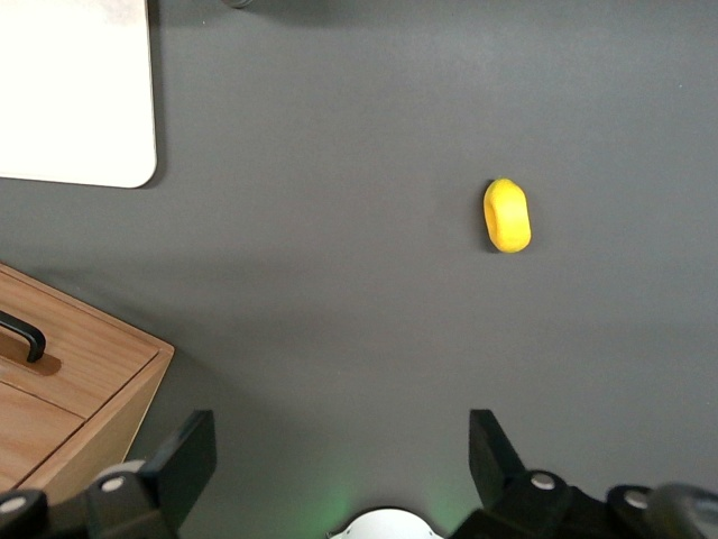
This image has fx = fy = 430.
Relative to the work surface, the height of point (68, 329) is 0.06 metres.
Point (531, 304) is 0.00 metres above the work surface.
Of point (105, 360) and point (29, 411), point (105, 360) is lower.
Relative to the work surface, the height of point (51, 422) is 0.18 metres.
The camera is 0.51 metres above the work surface.
